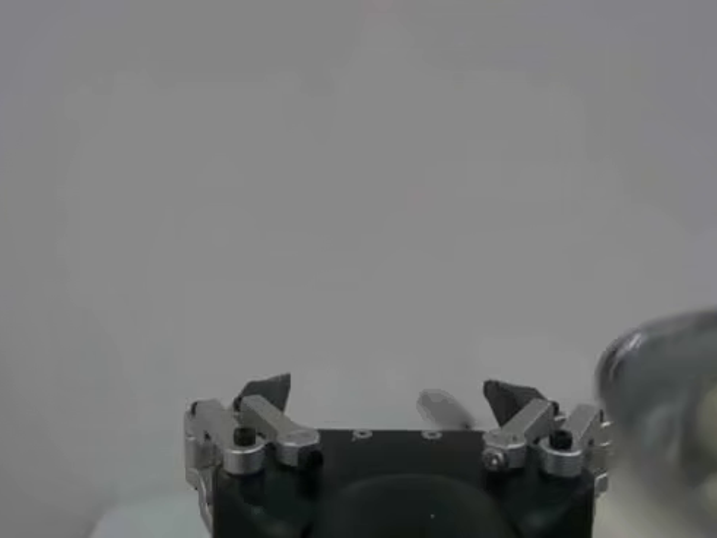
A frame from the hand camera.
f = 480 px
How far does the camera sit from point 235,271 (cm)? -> 46
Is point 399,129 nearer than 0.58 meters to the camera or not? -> Yes
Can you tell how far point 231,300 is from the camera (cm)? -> 47
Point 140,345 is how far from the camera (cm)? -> 47
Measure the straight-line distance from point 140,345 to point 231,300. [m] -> 0.10
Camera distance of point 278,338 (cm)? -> 49
